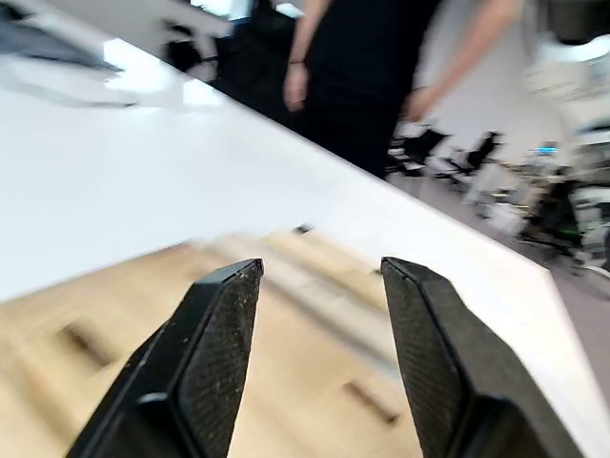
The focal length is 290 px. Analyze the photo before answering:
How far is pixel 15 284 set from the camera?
0.184 meters

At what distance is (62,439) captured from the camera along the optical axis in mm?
118

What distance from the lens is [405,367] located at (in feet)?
0.267

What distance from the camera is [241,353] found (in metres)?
0.083

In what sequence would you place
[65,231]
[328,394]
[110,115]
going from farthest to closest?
[110,115] → [65,231] → [328,394]

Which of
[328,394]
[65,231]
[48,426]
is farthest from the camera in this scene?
[65,231]

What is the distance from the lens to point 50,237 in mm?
224

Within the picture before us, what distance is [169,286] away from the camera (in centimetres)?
19.9

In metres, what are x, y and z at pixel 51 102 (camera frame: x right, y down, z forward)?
(-0.379, -0.209, 0.413)

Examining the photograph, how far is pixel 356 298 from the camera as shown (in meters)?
0.284

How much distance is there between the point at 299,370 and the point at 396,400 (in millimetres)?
69

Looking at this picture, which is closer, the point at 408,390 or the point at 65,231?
the point at 408,390

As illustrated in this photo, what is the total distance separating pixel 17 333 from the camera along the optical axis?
14.3 cm

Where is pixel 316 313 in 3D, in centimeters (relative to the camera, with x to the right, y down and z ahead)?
(0.2, 5.3, 23.4)

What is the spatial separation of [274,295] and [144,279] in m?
0.093

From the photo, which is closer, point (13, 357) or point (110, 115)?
point (13, 357)

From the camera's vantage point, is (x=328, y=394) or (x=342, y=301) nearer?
(x=328, y=394)

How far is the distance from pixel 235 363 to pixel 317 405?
113mm

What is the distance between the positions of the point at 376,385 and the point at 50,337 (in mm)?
191

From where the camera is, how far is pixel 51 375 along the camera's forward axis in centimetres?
13.4

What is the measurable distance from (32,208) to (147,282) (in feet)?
0.471

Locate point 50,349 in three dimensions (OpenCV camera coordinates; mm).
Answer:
(-131, 50, 143)

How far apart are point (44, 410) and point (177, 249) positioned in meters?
0.128
